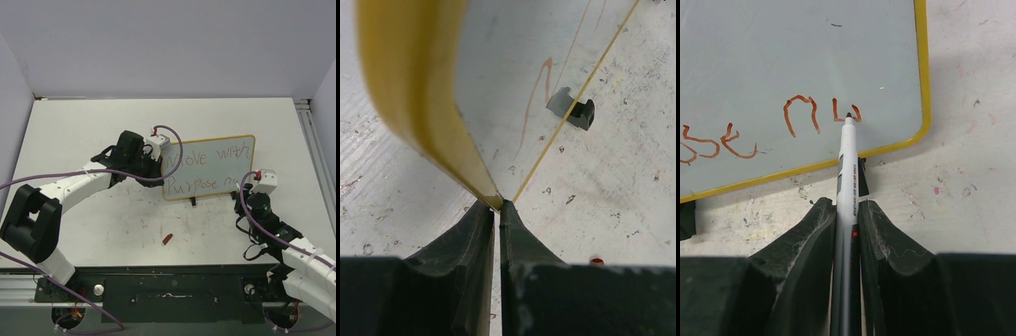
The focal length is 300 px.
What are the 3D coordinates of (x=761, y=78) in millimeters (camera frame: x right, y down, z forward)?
(-44, -45, 153)

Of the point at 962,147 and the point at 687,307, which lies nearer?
the point at 687,307

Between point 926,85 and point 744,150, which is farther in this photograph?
point 744,150

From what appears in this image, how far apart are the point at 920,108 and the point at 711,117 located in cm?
11.7

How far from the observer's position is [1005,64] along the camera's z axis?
22.6 cm

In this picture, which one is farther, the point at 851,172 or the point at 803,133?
the point at 803,133

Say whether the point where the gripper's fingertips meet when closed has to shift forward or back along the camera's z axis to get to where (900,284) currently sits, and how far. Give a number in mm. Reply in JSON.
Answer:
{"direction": "back", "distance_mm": 107}

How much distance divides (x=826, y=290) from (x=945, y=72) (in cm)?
20.0

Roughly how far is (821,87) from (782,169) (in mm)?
68

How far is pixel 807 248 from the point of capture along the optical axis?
8.2 cm

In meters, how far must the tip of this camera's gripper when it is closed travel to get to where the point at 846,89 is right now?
0.061

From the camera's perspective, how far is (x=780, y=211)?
0.770 feet

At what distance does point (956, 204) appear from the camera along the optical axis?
207 millimetres

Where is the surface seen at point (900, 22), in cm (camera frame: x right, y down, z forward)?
(2.4, -6.6, 13.7)

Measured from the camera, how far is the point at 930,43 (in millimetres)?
245

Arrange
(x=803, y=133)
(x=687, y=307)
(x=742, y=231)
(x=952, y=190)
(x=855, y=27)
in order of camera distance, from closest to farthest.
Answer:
1. (x=687, y=307)
2. (x=855, y=27)
3. (x=803, y=133)
4. (x=952, y=190)
5. (x=742, y=231)

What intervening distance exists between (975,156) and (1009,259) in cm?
19.5

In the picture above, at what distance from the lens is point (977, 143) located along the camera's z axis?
215 mm

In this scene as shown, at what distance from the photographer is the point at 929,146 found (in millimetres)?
222

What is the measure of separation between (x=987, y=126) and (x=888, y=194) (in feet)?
0.282

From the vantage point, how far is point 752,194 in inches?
9.58

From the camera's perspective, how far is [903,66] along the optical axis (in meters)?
0.152

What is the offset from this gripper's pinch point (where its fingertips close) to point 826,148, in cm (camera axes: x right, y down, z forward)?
(-1.3, -3.0, 4.1)

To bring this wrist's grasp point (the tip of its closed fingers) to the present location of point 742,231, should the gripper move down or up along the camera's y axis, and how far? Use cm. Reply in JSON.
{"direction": "down", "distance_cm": 3.1}

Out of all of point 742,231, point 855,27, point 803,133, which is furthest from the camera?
point 742,231

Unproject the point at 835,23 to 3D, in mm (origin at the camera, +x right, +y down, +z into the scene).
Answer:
(-6, -65, 137)

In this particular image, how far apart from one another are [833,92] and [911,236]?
0.111 metres
